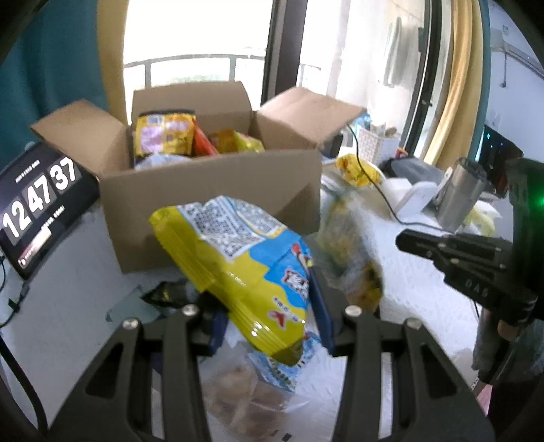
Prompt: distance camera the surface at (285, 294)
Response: The image puts the surface at (285, 294) at a depth of 8.5 centimetres.

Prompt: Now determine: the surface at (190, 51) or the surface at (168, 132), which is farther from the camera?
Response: Looking at the surface at (190, 51) and the surface at (168, 132), the one further back is the surface at (190, 51).

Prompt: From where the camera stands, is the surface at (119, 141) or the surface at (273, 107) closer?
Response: When the surface at (119, 141) and the surface at (273, 107) are compared by distance to the camera, the closer is the surface at (119, 141).

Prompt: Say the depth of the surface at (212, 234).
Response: Measured from the camera, the surface at (212, 234) is 9.1 centimetres away.

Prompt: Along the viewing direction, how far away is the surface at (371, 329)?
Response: The surface at (371, 329) appears at a camera distance of 6.3 centimetres.

